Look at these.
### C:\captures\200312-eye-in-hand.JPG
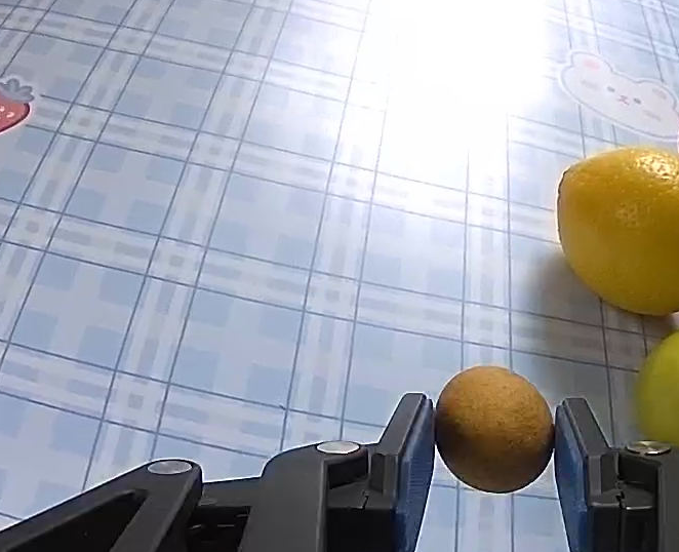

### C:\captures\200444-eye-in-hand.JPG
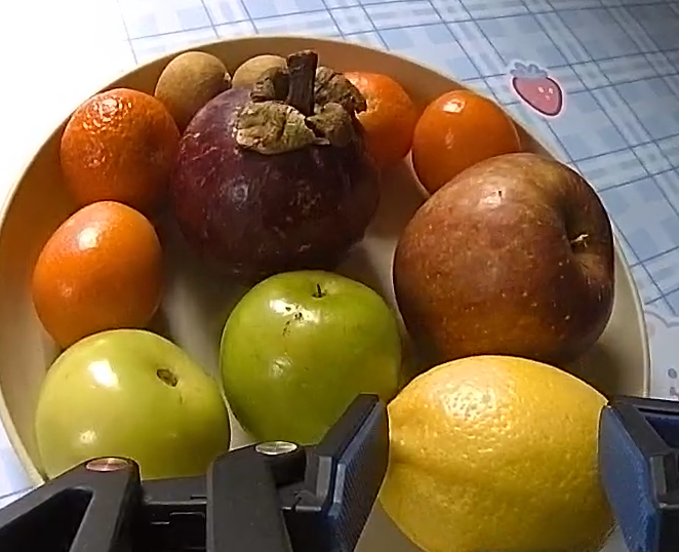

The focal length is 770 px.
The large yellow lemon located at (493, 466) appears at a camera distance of 14.3 centimeters.
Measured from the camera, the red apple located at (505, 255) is 18.5 centimeters away.
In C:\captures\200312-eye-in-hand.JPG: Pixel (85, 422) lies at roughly 20.1 centimeters from the camera.
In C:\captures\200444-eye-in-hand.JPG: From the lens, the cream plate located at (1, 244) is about 18.5 centimeters away.
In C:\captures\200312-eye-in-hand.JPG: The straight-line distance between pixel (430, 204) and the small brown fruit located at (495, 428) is 14.1 centimeters.
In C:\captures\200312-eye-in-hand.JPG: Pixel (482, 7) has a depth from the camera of 35.6 centimeters.
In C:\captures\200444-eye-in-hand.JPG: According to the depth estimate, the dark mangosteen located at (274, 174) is 18.8 centimeters from the camera.
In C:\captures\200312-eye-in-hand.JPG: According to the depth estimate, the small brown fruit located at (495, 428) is 14.0 centimeters from the camera.
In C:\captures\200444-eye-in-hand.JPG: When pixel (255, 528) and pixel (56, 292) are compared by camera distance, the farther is pixel (56, 292).
